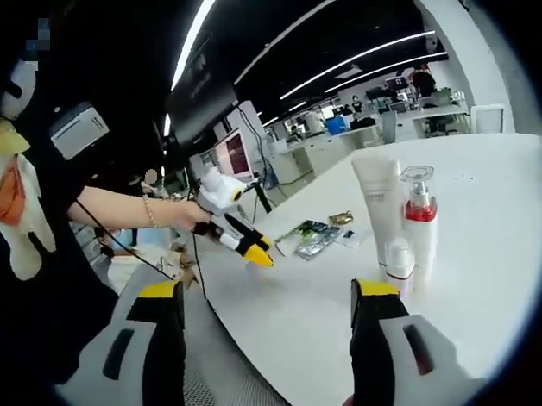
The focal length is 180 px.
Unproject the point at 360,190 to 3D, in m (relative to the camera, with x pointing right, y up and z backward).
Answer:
(0.299, 0.043, -0.557)

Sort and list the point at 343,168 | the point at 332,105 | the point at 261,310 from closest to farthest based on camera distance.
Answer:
the point at 261,310 < the point at 343,168 < the point at 332,105

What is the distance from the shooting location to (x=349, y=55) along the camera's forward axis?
10.535 ft

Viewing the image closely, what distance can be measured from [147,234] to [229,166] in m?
0.97

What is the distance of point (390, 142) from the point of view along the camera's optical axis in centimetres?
164.5

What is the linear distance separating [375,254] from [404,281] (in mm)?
162

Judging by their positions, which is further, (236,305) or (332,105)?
(332,105)

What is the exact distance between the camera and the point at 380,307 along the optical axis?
0.07 meters

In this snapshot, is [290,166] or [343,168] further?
[290,166]

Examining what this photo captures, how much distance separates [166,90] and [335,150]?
297.8 centimetres

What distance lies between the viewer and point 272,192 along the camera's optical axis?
398.0 cm

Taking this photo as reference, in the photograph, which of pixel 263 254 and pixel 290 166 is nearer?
pixel 263 254

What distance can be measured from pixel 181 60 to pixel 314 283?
264.7 centimetres

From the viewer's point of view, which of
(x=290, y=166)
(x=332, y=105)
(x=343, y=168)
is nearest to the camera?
(x=343, y=168)

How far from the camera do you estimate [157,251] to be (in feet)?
2.55

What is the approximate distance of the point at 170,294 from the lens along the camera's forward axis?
81 millimetres

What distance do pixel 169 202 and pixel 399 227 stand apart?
1.252 feet

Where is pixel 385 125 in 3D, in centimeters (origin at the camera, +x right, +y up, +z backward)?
(138.9, 93.5, -174.5)

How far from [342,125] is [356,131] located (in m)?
0.38

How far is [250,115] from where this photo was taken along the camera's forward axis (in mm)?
4584

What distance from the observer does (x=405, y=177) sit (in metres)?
0.15

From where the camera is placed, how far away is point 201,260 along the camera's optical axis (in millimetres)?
590

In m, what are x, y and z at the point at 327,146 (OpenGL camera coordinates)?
(0.909, 0.911, -2.729)
